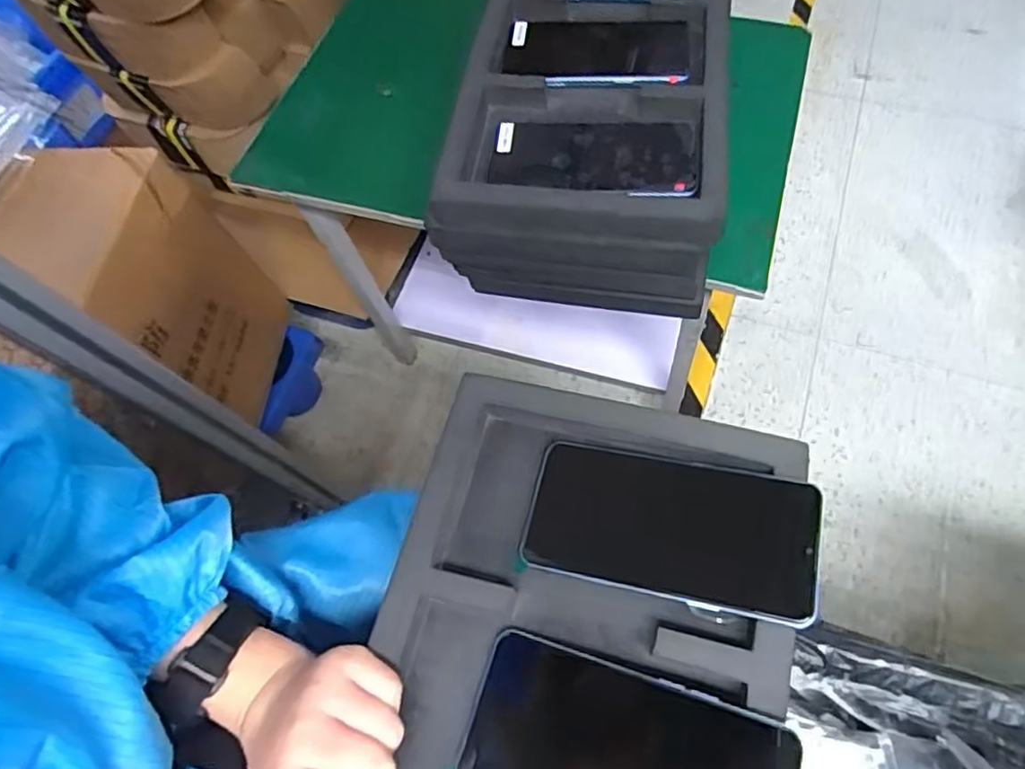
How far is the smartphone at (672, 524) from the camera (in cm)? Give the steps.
Opposite edges: (532, 501), (818, 557)
Actual size across the line of sight ≈ 16.7 cm
Size in the image = sqrt((818 - 532)^2 + (557 - 501)^2) = 291 px
Focal length ≈ 650 px
Distance from the camera = focal length * actual size / size in the image = 650 * 16.7 / 291 = 37.3 cm
